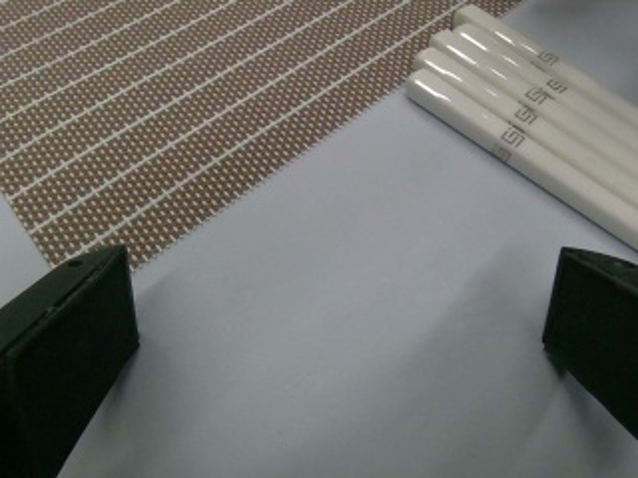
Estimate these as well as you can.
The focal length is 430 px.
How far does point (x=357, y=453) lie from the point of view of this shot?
8.6cm
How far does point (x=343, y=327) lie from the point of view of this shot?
9.7cm
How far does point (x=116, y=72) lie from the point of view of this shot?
12.8cm
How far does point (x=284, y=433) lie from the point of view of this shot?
8.7cm
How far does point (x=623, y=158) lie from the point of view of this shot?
11.4cm
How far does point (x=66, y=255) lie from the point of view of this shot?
10.2cm
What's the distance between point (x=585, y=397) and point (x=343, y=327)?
5.2cm
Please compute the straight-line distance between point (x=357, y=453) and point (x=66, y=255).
8.1cm
